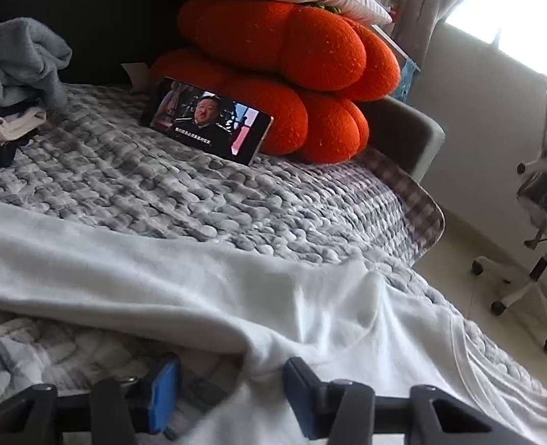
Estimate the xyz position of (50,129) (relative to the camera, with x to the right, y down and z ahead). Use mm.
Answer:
(-248, -114, 371)

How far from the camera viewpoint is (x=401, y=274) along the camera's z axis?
1.011 ft

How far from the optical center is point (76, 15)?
19.95 inches

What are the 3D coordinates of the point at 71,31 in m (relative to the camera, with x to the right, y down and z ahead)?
(-0.318, -0.330, 0.508)

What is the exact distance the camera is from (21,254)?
6.85 inches

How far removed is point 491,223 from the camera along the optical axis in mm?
1932

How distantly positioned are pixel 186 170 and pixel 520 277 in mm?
1731

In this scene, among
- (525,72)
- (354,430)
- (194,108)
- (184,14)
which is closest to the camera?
(354,430)

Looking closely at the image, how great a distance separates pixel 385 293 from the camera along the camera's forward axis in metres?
0.248

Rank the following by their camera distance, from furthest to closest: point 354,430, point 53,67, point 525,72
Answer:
point 525,72 > point 53,67 > point 354,430

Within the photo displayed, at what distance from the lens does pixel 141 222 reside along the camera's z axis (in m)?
0.271

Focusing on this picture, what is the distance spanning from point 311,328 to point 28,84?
0.328 meters

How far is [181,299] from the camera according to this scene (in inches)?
6.54

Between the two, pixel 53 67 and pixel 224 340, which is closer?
pixel 224 340

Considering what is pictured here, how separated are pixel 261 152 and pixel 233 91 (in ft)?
0.296

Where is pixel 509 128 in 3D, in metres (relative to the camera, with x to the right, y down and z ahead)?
(1.316, -0.555, 1.773)

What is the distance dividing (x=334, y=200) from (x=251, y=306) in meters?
0.293

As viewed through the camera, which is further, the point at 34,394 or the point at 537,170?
the point at 537,170

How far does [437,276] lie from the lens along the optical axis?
142.5 cm

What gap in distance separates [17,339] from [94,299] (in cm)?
4.3

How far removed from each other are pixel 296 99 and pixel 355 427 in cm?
48.0

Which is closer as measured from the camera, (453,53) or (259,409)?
(259,409)

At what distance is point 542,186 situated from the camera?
134.6 centimetres
